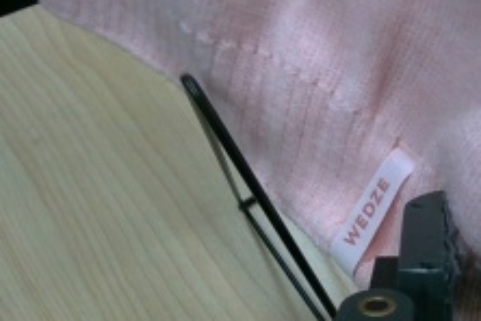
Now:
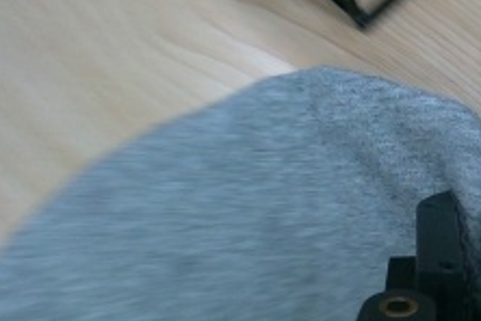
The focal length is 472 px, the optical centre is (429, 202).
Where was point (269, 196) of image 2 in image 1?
out of view
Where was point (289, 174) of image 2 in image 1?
out of view
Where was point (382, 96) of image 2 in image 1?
out of view
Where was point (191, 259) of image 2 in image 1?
out of view
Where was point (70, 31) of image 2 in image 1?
out of view
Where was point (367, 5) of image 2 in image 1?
out of view
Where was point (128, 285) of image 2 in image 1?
out of view
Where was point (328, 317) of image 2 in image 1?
out of view
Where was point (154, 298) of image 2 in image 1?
out of view
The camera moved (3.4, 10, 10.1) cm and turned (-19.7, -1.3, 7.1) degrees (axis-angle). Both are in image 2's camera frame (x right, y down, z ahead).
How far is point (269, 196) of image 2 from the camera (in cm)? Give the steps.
Same point in image 1: out of view, so can't triangulate
Estimated depth ≈ 12.7 cm
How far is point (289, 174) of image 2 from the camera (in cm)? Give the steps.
Same point in image 1: out of view, so can't triangulate
Estimated depth ≈ 12.8 cm
